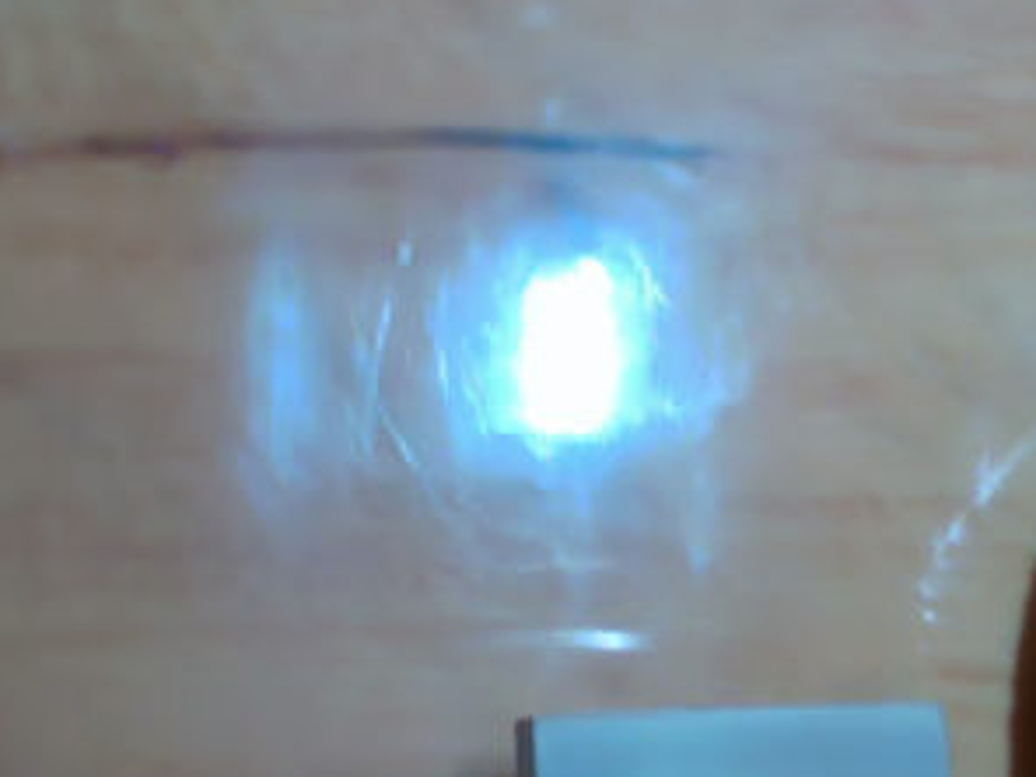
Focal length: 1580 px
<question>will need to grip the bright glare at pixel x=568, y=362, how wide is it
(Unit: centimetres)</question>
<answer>Approx. 2.4 cm</answer>
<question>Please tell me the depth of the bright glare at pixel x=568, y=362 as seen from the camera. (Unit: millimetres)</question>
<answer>Approx. 367 mm</answer>
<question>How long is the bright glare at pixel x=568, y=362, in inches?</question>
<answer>Approx. 1.6 in</answer>
